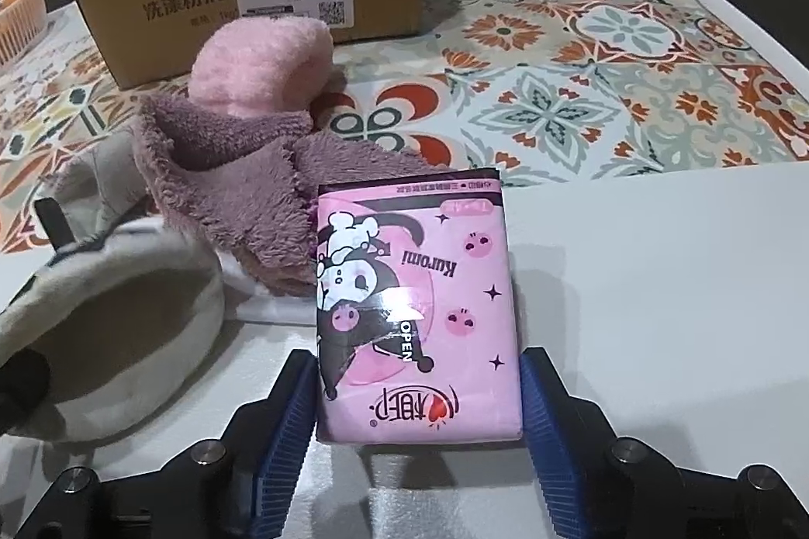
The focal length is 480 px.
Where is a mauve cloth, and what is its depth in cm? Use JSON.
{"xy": [229, 180], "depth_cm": 14.6}
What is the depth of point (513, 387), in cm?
10.8
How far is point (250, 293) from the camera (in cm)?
16.7
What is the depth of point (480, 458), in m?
0.127
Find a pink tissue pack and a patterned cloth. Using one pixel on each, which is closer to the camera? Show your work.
Pink tissue pack: pixel (415, 288), depth ≈ 11.8 cm
Patterned cloth: pixel (544, 75), depth ≈ 25.2 cm
Depths: 11.8 < 25.2
Closer: pink tissue pack
